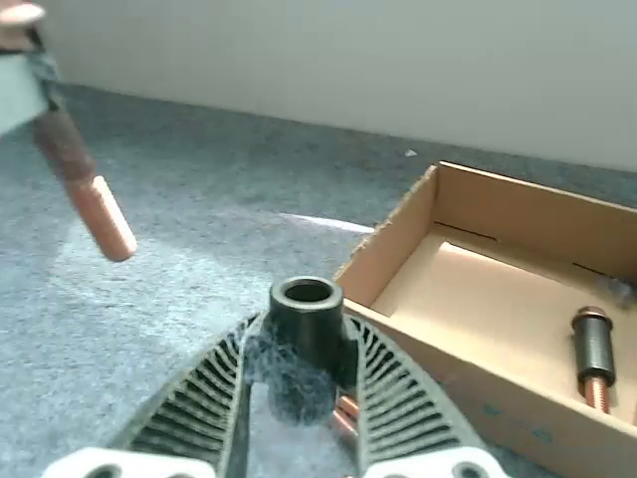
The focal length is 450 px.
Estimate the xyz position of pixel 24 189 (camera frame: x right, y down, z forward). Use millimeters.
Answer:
(-302, -49, 445)

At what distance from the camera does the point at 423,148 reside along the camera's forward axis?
45.2 centimetres

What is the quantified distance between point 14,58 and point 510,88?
390 millimetres

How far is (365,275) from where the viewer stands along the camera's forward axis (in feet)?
0.899

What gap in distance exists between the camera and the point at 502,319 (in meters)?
0.277

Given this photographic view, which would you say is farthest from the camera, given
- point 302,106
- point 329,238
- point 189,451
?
point 302,106

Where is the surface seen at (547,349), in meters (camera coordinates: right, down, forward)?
(0.125, 0.063, 0.258)

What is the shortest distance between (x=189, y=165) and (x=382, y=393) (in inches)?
16.16

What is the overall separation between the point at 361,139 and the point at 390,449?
1.380 feet

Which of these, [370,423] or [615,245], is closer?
[370,423]

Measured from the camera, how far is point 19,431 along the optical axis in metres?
0.242

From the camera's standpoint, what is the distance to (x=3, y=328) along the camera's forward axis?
302 millimetres

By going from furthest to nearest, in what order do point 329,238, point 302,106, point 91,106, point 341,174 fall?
point 91,106 > point 302,106 > point 341,174 > point 329,238

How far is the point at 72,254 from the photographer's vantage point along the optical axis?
359 millimetres

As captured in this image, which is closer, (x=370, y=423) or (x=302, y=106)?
(x=370, y=423)

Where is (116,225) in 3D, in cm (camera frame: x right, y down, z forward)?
(-5.9, -0.4, 12.5)

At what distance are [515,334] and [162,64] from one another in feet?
1.704

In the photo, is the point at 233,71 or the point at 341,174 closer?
the point at 341,174

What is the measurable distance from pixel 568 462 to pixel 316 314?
16.2 cm

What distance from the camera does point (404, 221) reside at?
0.996ft

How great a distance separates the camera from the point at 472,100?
41.9 cm

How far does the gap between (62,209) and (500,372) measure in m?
0.395

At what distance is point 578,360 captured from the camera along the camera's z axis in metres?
0.236
